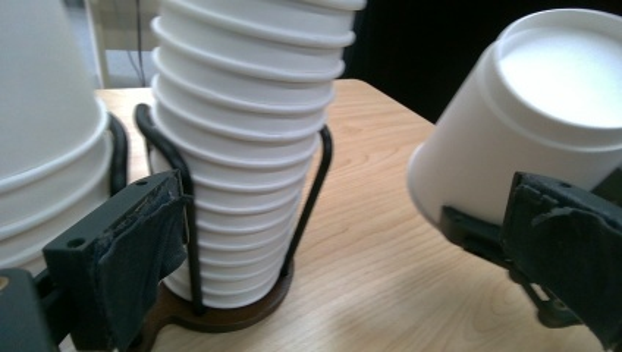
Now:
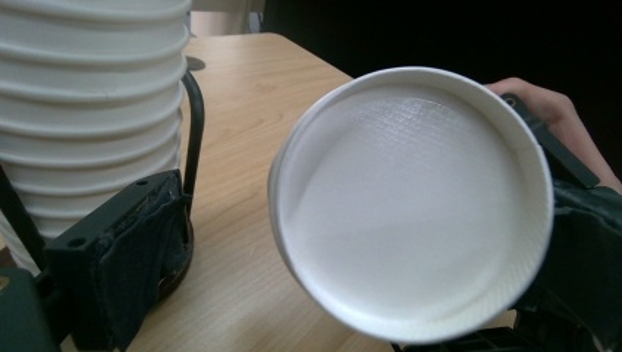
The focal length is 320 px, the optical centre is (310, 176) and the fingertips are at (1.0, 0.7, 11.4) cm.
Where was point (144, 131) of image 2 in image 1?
[290, 167]
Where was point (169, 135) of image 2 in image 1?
[303, 172]
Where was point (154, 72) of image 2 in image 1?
[311, 119]
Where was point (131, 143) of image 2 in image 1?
[280, 176]
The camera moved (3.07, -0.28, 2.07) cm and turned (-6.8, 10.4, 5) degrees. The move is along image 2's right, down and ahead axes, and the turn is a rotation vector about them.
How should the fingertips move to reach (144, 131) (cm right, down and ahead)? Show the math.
Match in image 1: (290, 167)
Lens distortion: small
Without the rotation = (290, 167) rotated by (6.8, -10.4, -5) degrees = (227, 132)
Disparity in x = 227 - 144 = 83 px
Pixels from centre = 227 - 310 = -83 px
Depth = (focal length * move right - pixels from centre * move ahead) / disparity = (320 * 3.07 - (-83) * 2.07) / 83 = (982.4 - (-171.81)) / 83 = 1154.21 / 83 = 13.9 cm
Right of the camera = (x - centre x) * depth / focal length = (144 - 310) * 13.9 / 320 = -7.2 cm
Down from the camera = (y - centre y) * depth / focal length = (131 - 176) * 13.9 / 320 = -2.0 cm
From the fingertips = (right, down, depth) - fingertips = (-7.2, -2.0, 13.9) - (1.0, 0.7, 11.4) = (-8.2, -2.7, 2.5) cm
Between the fingers? no
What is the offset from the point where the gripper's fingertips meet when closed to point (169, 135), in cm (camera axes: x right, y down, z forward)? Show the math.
Match in image 1: (303, 172)
Lens distortion: small
Without the rotation = (303, 172) rotated by (6.8, -10.4, -5) degrees = (242, 136)
Disparity in x = 242 - 169 = 73 px
Pixels from centre = 242 - 310 = -68 px
Depth = (focal length * move right - pixels from centre * move ahead) / disparity = (320 * 3.07 - (-68) * 2.07) / 73 = (982.4 - (-140.76)) / 73 = 1123.16 / 73 = 15.4 cm
Right of the camera = (x - centre x) * depth / focal length = (169 - 310) * 15.4 / 320 = -6.8 cm
Down from the camera = (y - centre y) * depth / focal length = (135 - 176) * 15.4 / 320 = -2.0 cm
From the fingertips = (right, down, depth) - fingertips = (-6.8, -2.0, 15.4) - (1.0, 0.7, 11.4) = (-7.8, -2.7, 4.0) cm
Between the fingers? no
